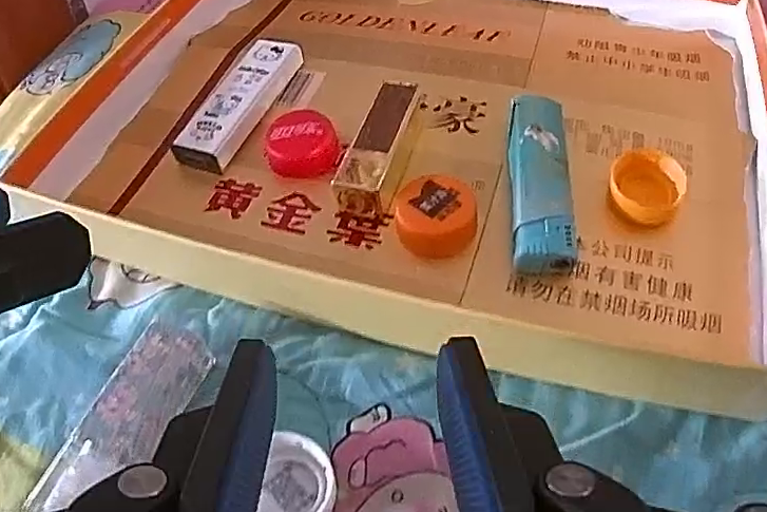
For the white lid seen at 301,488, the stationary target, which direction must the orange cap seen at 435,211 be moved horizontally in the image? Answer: left
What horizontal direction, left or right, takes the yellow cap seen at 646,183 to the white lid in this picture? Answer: left
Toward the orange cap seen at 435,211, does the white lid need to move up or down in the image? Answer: up
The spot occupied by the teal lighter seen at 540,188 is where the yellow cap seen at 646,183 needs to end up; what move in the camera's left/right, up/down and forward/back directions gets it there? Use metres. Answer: left 0.045, down 0.002, back 0.005
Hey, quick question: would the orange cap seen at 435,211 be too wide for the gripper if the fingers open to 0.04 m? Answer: No
